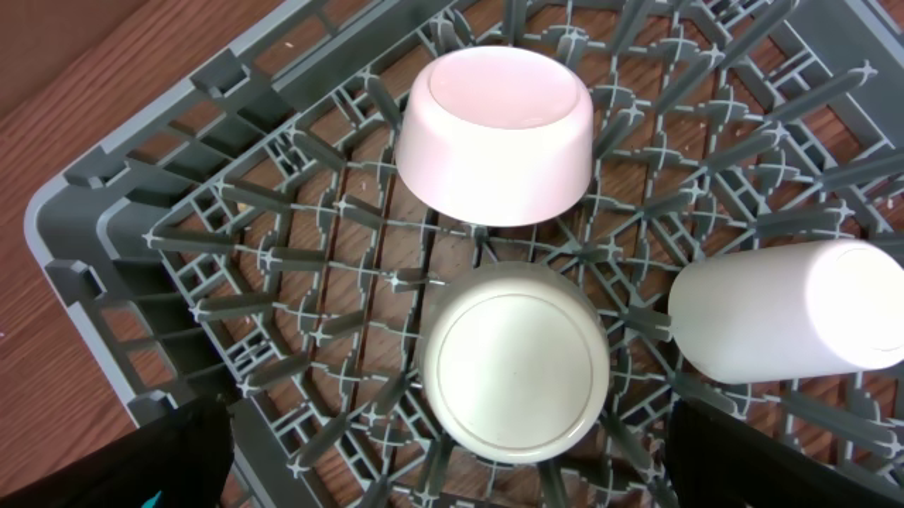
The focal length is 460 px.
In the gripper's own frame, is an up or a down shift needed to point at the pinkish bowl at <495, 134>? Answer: up
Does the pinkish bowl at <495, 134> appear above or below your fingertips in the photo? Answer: above
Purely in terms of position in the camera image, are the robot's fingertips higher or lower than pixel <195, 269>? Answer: lower
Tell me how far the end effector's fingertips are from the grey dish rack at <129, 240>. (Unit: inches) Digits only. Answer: 12.6
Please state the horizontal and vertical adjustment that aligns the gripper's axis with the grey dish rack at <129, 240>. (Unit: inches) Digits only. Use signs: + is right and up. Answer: -8.9, -2.1
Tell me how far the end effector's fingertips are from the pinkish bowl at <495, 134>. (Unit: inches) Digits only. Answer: 6.1
